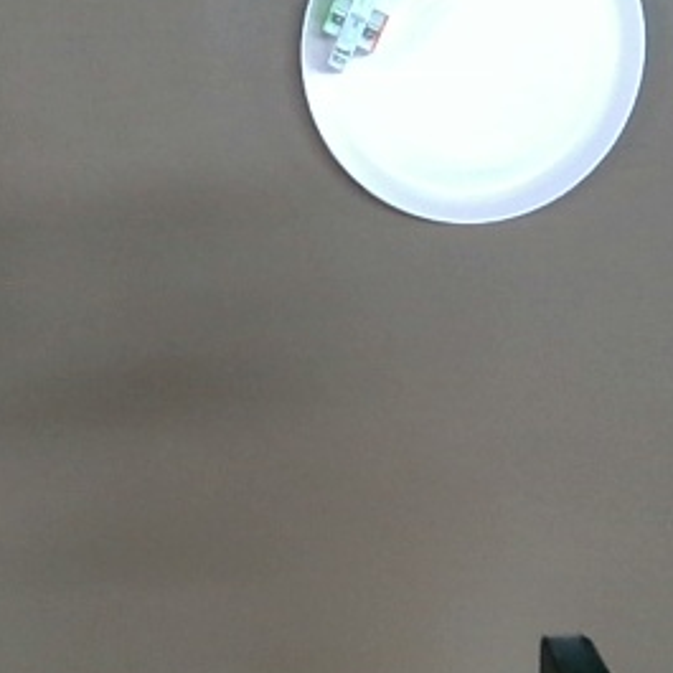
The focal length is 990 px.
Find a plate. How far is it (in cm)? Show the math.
Position in the image: (493, 95)
Opposite edges: (300, 46), (643, 46)
Size in the image = 643 - 300 = 343 px
True size ≈ 18.5 cm
Distance from the camera = focal length × true size / size in the image = 990 × 18.5 / 343 = 53.4 cm
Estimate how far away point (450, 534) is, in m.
0.613
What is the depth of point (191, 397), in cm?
59.5
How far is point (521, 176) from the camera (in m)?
0.556
